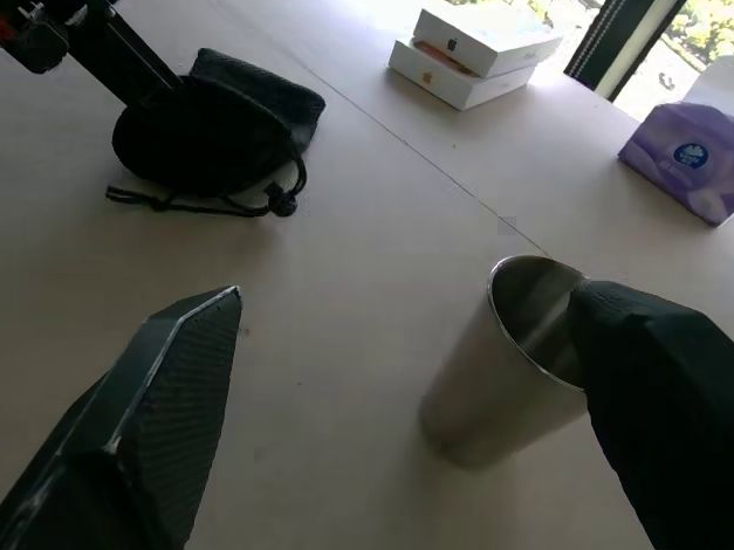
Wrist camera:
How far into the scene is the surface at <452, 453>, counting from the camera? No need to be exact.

approximately 19 cm

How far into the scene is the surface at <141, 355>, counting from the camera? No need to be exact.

approximately 7 cm

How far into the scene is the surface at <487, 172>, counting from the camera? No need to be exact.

approximately 39 cm

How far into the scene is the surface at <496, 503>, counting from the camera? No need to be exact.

approximately 18 cm

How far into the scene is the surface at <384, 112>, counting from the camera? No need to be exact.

approximately 42 cm

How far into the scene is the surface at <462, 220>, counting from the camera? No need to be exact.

approximately 33 cm

